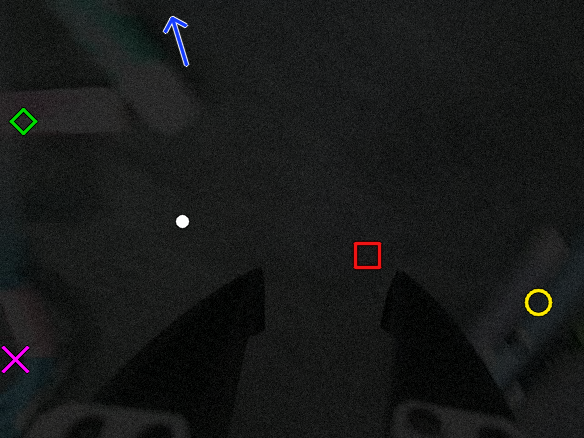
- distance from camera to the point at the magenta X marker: 22.0 cm
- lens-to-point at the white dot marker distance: 19.6 cm
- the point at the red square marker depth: 20.3 cm
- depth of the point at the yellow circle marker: 21.1 cm
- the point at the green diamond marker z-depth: 17.2 cm
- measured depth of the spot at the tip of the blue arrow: 16.7 cm
